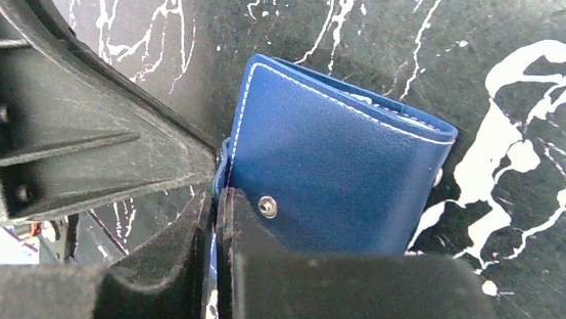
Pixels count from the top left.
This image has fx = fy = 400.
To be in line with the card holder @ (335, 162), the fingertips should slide 4 centimetres to the right.
